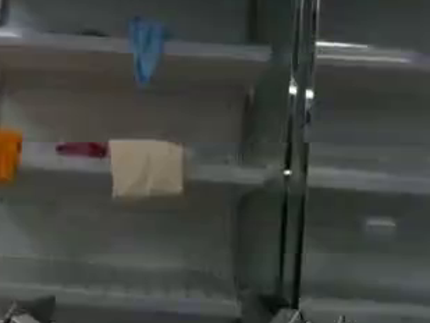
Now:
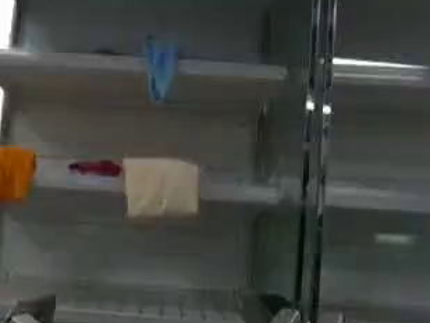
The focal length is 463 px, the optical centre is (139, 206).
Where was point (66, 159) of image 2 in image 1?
[53, 141]
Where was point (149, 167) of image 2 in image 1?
[135, 149]
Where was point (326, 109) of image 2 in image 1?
[308, 93]
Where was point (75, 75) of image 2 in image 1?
[61, 56]
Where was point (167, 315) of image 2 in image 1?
[155, 294]
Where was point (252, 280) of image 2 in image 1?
[236, 259]
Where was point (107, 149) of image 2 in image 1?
[94, 130]
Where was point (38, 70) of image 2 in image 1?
[24, 51]
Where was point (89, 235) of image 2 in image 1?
[77, 217]
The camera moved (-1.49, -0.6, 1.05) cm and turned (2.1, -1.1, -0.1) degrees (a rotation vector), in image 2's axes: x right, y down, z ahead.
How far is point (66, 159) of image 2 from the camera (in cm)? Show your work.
Match in image 1: (53, 141)
Lens distortion: small
Corrected for the turn = (53, 141) rotated by (-2.1, 1.1, 0.1) degrees = (63, 158)
Parallax in x = 63 - 66 = -3 px, too small to triangulate
Estimated depth ≈ 163.9 cm
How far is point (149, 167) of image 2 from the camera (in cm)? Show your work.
Match in image 1: (135, 149)
Lens distortion: small
Corrected for the turn = (135, 149) rotated by (-2.1, 1.1, 0.1) degrees = (144, 166)
Parallax in x = 144 - 149 = -5 px, too small to triangulate
Estimated depth ≈ 124.2 cm
